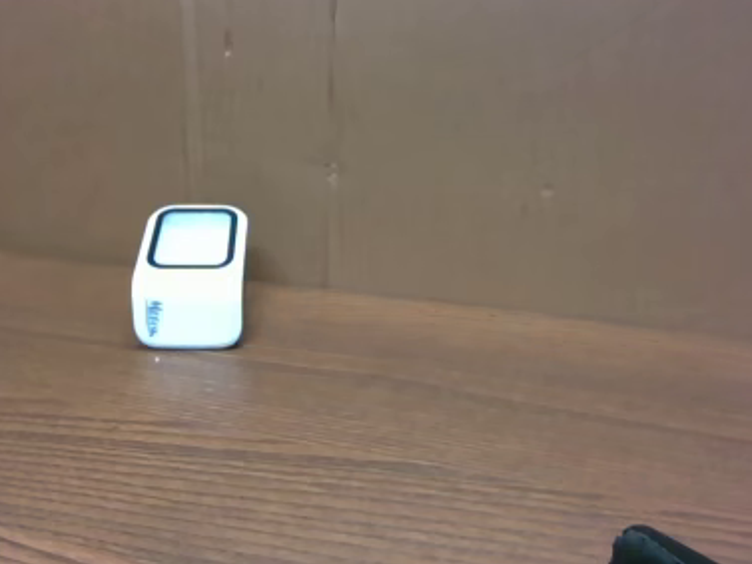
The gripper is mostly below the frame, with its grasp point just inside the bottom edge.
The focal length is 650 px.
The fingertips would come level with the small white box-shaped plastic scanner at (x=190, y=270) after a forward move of 421 millimeters.
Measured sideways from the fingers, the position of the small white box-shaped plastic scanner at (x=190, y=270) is 92 millimeters left.
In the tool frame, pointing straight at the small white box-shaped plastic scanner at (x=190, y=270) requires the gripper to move down.
